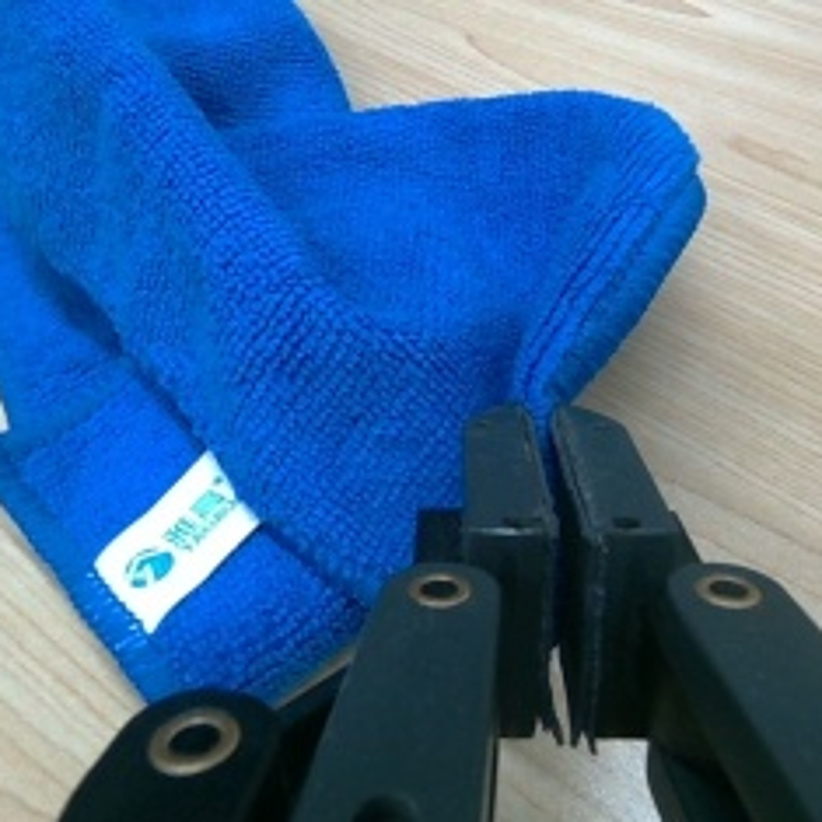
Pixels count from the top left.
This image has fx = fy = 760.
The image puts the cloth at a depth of 12.4 centimetres.
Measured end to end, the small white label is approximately 2.8 centimetres.
